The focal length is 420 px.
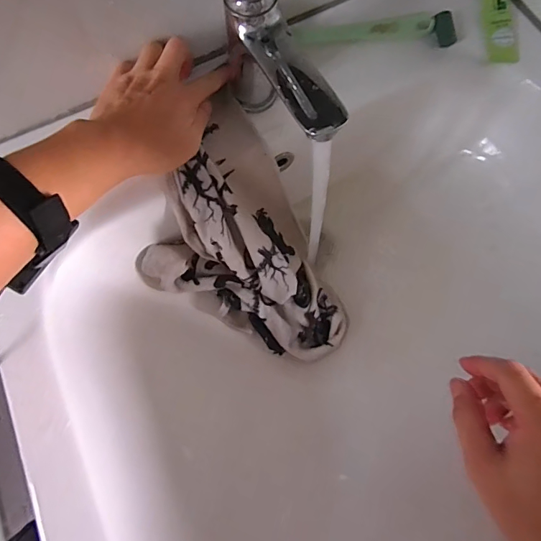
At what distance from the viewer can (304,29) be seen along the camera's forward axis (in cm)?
40.9

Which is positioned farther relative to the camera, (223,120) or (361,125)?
(361,125)

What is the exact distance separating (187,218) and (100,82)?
152 millimetres

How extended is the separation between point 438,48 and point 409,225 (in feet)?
0.663

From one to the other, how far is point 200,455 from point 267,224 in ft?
0.756

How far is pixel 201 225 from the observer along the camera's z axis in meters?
0.400

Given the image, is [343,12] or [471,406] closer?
[471,406]

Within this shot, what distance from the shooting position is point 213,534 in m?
0.371

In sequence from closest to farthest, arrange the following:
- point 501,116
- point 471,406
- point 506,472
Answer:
1. point 506,472
2. point 471,406
3. point 501,116

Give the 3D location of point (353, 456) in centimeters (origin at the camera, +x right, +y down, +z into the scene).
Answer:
(7.3, 16.5, 42.0)

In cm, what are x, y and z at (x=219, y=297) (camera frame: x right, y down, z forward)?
(-6.0, 2.8, 48.7)

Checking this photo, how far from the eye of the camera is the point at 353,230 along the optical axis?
51.9cm

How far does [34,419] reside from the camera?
0.323 meters

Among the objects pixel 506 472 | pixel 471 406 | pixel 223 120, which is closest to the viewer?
pixel 506 472

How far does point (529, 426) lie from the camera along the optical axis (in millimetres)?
292

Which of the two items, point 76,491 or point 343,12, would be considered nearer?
point 76,491

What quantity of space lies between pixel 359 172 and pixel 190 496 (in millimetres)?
379

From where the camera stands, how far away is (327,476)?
41.0cm

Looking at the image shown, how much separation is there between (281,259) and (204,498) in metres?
0.220

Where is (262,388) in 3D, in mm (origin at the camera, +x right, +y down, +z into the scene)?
(-10, 119, 463)

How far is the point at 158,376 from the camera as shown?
44.0 centimetres

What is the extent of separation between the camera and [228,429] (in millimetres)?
437

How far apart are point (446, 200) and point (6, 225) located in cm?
46.1
